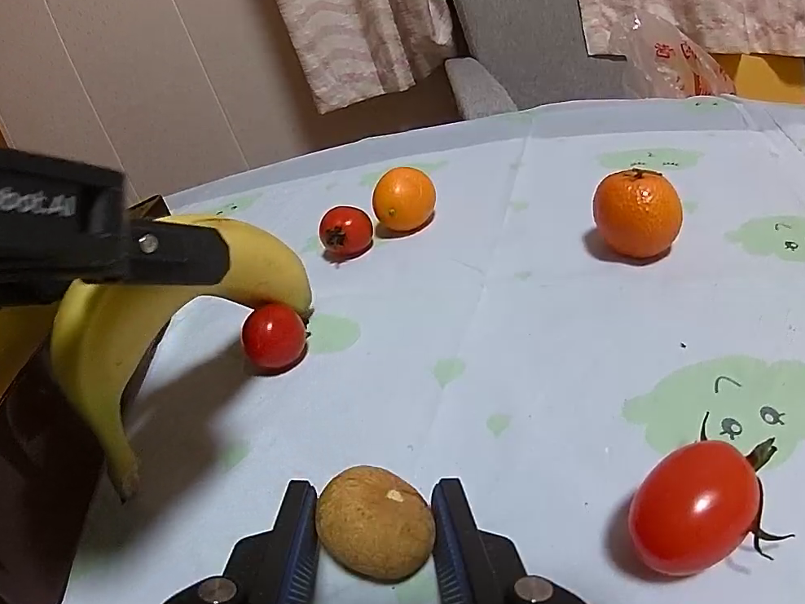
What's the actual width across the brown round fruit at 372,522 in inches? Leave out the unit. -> 1.2
